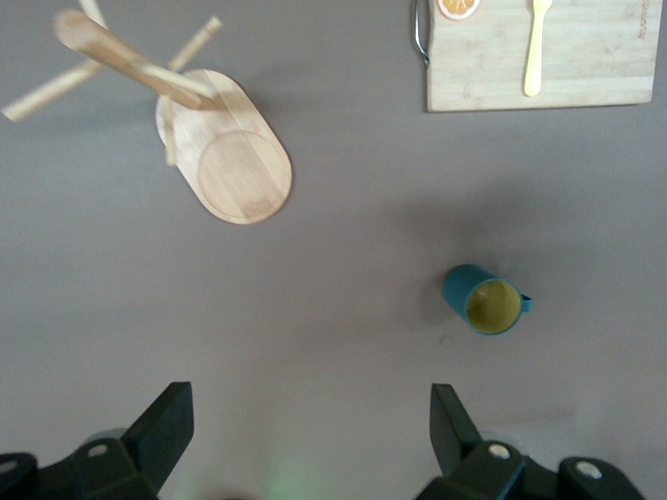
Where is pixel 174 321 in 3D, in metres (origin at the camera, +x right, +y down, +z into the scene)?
(-0.245, 0.101, 0.608)

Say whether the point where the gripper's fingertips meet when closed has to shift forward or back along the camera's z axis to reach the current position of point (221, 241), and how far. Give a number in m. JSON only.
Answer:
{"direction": "forward", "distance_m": 0.425}

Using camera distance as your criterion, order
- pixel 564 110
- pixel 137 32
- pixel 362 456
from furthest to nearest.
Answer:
pixel 362 456 > pixel 564 110 > pixel 137 32

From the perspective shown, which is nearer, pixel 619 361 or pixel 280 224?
pixel 280 224

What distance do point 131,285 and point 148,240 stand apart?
0.075 m

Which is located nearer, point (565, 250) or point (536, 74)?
point (536, 74)

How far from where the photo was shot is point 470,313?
1.972ft

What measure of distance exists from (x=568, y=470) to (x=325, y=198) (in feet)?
1.685

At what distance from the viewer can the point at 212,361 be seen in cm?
62.7

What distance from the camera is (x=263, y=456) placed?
26.34 inches

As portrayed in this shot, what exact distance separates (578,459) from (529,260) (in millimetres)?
592

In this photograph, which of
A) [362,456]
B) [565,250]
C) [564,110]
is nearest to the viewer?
[564,110]

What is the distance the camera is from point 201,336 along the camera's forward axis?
61.7 cm

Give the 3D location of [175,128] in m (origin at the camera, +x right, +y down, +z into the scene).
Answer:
(-0.218, -0.171, 0.545)

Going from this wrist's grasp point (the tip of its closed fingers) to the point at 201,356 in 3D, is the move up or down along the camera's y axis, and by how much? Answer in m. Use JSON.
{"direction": "down", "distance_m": 0.096}

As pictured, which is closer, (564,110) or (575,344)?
(564,110)

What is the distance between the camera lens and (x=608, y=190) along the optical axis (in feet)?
2.043

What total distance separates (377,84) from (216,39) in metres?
0.225

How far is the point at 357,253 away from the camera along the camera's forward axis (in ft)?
2.002

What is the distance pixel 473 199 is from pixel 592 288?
25.6cm

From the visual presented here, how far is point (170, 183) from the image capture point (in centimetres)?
56.7

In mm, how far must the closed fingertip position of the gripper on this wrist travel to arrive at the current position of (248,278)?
457

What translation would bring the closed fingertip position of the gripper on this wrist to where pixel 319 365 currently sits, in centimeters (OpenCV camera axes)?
(-1.7, 11.4, 47.8)

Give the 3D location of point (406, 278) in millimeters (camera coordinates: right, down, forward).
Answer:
(108, 37, 625)

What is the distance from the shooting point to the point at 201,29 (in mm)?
530

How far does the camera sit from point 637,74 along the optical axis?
57.3 cm

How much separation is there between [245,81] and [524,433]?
2.391ft
